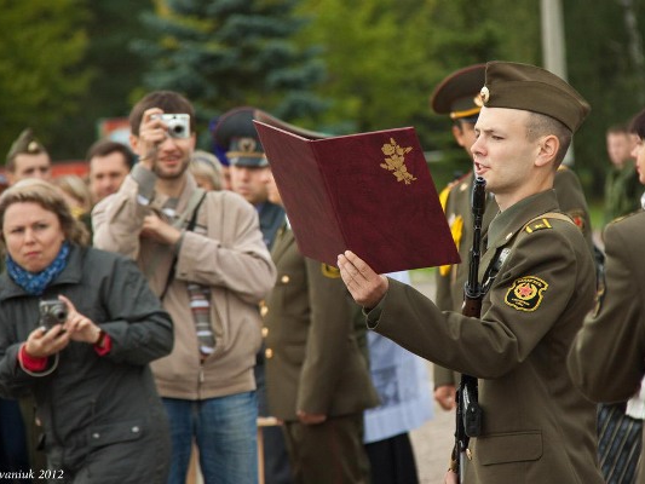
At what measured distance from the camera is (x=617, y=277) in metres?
7.17

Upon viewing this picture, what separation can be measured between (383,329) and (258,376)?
27.1 feet

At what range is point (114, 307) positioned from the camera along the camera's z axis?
11233 millimetres

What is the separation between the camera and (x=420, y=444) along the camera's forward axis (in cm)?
2031

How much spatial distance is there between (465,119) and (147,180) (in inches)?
79.9

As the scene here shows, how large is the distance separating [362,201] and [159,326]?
11.1 ft

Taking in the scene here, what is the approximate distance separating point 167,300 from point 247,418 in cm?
66

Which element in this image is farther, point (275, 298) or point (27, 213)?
point (275, 298)

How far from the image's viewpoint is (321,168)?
25.7ft

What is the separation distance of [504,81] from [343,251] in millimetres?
893

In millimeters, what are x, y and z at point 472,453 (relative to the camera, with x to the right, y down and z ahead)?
(468, 659, 8610)

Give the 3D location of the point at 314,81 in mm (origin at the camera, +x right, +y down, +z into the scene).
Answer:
(-202, -3826, 65875)

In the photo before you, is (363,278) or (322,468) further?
(322,468)

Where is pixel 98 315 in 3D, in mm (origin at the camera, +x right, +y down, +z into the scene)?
(-912, 298, 11241)

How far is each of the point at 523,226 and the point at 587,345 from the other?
1.23 meters

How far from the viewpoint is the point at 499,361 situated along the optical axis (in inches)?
318

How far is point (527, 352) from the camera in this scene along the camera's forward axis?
817 cm

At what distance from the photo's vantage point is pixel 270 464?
1617 cm

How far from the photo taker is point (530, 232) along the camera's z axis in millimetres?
8368

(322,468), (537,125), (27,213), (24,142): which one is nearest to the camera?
(537,125)

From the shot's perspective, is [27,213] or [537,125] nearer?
[537,125]

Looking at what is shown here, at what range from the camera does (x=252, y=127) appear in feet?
52.1

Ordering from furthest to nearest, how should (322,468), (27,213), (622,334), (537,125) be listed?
(322,468) > (27,213) > (537,125) > (622,334)
